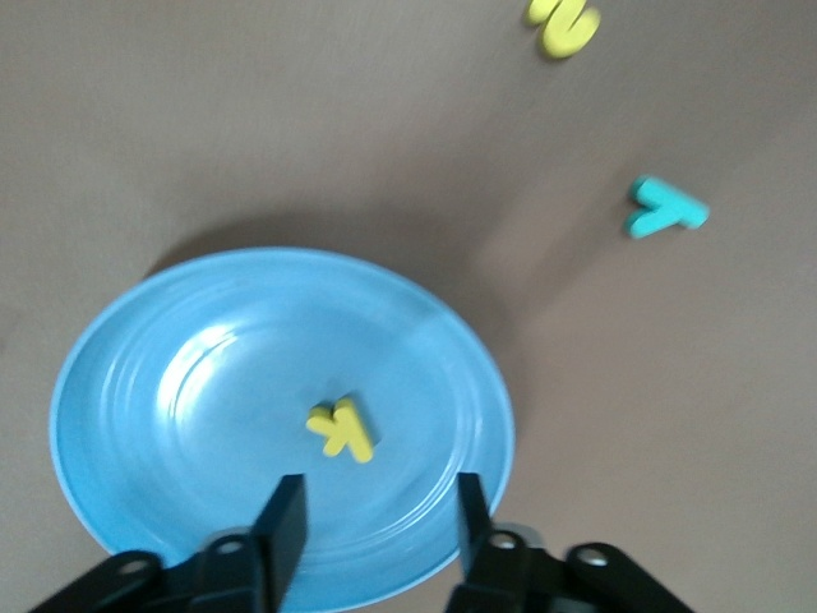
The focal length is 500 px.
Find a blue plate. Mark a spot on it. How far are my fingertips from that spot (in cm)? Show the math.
Where the fingertips would meet: at (381, 499), depth ≈ 16.4 cm
Blue plate: at (166, 383), depth ≈ 21.7 cm
Ahead = object depth − fingertip depth = 21.7 − 16.4 = 5.3 cm
Right of the fingertips ≈ -9.8 cm
Down from the fingertips ≈ -3.1 cm
Total distance = √(ahead² + right² + down²) = √(5.3² + (-9.8)² + (-3.1)²) = 11.6 cm
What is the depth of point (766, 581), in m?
0.316
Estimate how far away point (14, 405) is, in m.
0.222
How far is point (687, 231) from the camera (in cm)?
22.1
